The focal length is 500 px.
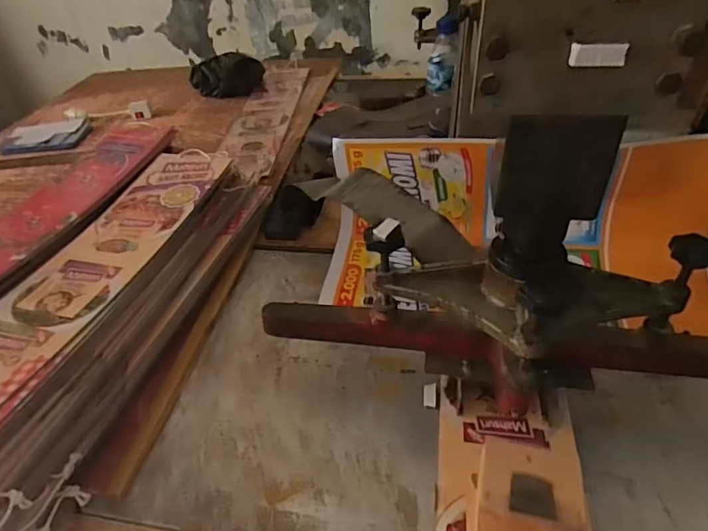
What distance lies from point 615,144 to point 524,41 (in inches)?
3.71

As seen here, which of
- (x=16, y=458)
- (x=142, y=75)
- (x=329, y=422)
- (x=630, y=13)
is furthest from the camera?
(x=142, y=75)

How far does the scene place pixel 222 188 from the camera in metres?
0.731

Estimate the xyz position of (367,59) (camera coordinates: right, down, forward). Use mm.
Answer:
(44, -723, 1758)

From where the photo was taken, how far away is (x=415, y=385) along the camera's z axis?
0.538m

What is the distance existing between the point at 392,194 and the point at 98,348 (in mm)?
349

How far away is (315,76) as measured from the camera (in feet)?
4.328

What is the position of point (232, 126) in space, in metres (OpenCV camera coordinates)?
(-0.270, -0.307, 1.081)

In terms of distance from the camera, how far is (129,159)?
76.0 cm

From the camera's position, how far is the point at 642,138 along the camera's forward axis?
1.948ft

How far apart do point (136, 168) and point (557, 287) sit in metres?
0.623

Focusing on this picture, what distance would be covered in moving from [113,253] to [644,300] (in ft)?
1.817

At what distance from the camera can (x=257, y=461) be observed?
477 millimetres

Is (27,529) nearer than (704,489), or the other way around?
(27,529)

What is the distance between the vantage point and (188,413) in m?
0.519

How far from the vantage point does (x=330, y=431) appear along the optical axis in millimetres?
502

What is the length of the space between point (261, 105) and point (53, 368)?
85.5 cm

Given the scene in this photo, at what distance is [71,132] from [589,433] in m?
1.193

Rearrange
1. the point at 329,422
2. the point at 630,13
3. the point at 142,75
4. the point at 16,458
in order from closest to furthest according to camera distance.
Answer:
the point at 630,13 < the point at 16,458 < the point at 329,422 < the point at 142,75

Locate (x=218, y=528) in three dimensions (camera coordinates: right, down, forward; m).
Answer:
(-0.120, 0.232, 0.432)

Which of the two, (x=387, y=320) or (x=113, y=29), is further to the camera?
(x=113, y=29)

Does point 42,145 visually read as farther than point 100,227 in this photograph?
Yes

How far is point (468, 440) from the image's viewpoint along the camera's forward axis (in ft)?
1.592
